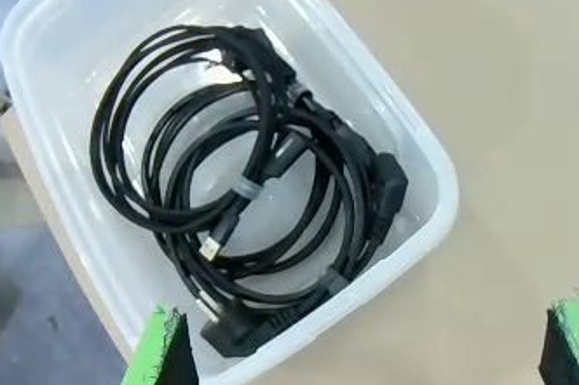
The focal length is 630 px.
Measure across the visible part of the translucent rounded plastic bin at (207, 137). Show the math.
Physical span ~ 21.4 cm
Endpoints: (71, 239), (352, 29)
Apparent span = sqrt((352 - 71)**2 + (239 - 29)**2) = 351 px
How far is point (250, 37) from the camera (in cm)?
46.6
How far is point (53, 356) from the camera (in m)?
1.38
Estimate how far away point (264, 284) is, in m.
0.44
